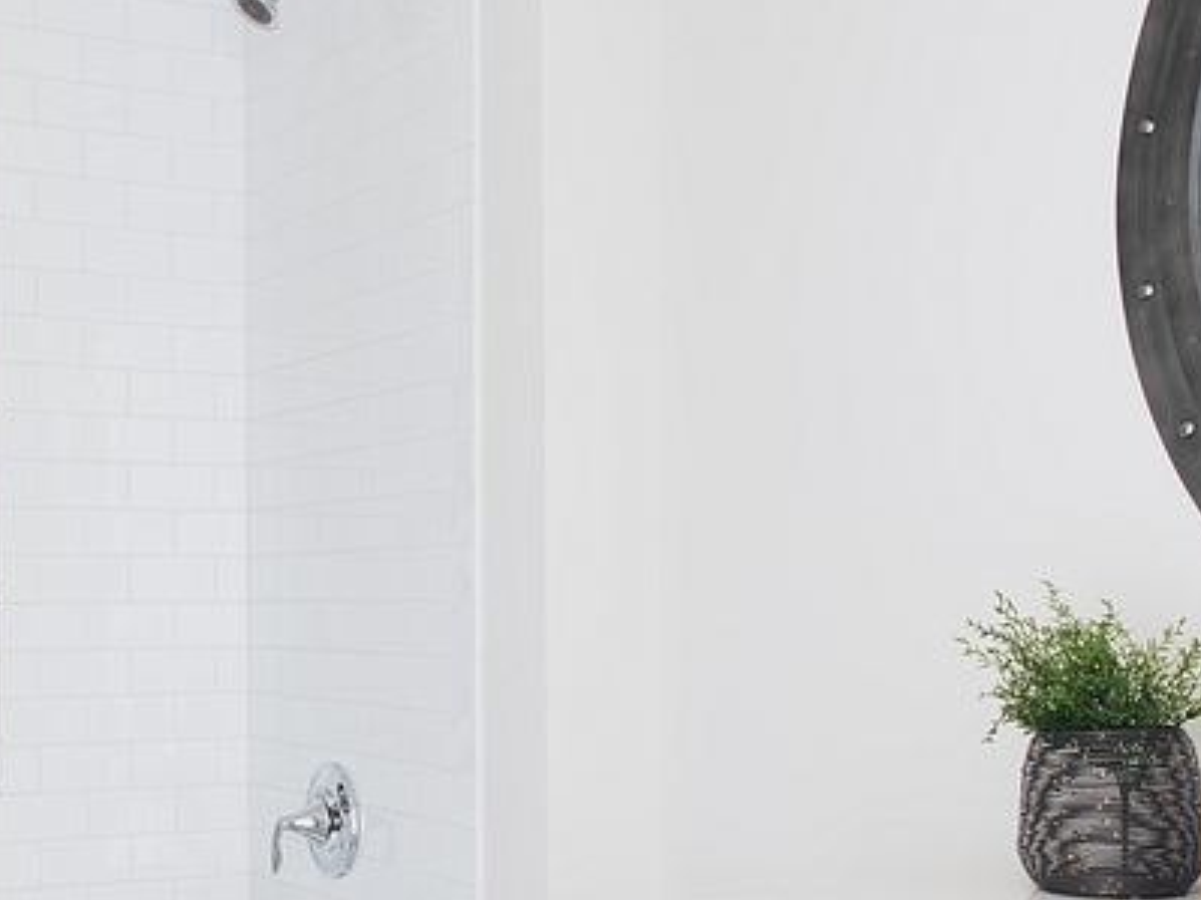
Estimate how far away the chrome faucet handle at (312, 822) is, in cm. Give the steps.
Edges: (330, 763), (330, 878)
True size ≈ 18.6 cm
Size in the image = 878 − 763 = 115 px
Focal length ≈ 2040 px
Depth = focal length × true size ÷ size in the image = 2040 × 18.6 ÷ 115 = 329.9 cm
